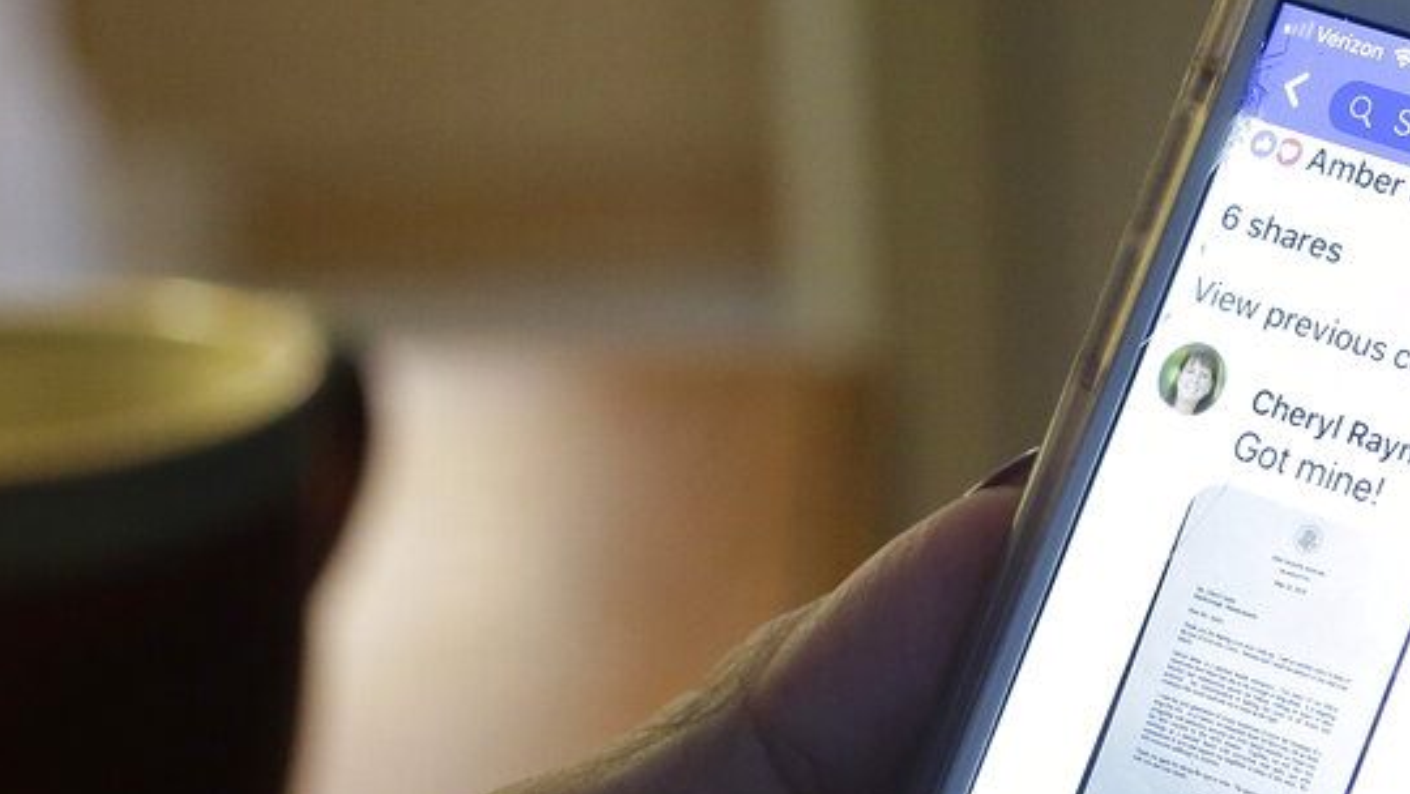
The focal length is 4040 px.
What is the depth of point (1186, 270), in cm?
47.3
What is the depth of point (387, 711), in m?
0.640
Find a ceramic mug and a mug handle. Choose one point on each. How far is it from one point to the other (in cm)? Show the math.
Ceramic mug: at (24, 638), depth ≈ 52.6 cm
Mug handle: at (335, 453), depth ≈ 58.1 cm
Difference across the image ≈ 4.2 cm
Depth difference = 58.1 − 52.6 = 5.5 cm
Total distance = √(difference across the image² + depth difference²) = √(4.2² + 5.5²) = 6.9 cm
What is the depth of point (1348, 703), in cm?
45.5
